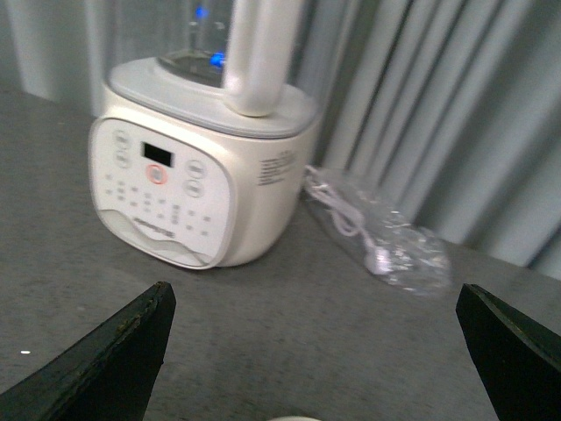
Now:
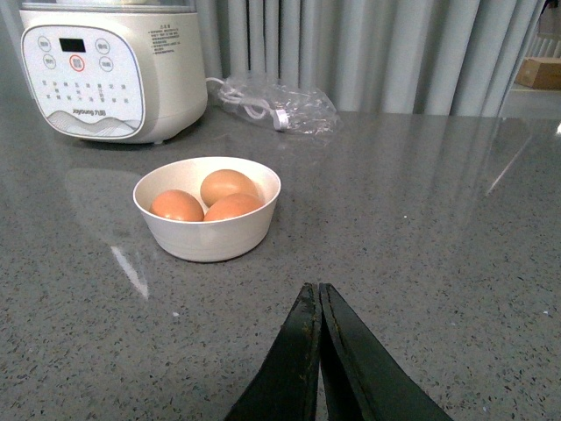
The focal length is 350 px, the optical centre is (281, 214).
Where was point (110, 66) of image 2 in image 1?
[199, 192]
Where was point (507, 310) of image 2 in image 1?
out of view
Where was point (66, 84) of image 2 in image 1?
[134, 190]
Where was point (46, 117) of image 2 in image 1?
[98, 209]
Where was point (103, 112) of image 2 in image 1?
[172, 234]
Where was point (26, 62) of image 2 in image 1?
[94, 149]
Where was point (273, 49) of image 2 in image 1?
[387, 153]
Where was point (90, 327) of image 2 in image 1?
out of view
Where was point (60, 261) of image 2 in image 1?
out of view
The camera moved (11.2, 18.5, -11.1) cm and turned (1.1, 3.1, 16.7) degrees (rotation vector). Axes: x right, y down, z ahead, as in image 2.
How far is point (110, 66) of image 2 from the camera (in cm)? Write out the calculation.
In image 1: (199, 192)
Lens distortion: small
Without the rotation = (199, 192) rotated by (-1.1, -3.1, -16.7) degrees = (177, 226)
Shift in y = 226 - 66 = 160 px
Pixels from centre = 226 - 214 = 12 px
Depth = (focal length · move down - pixels from centre · move ahead) / shift = (350 · 18.5 - 12 · (-11.1)) / 160 = (6475 - (-133.2)) / 160 = 6608.2 / 160 = 41.3 cm
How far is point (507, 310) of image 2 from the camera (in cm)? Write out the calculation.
In image 1: out of view, so can't triangulate
Depth by eye ≈ 23.9 cm
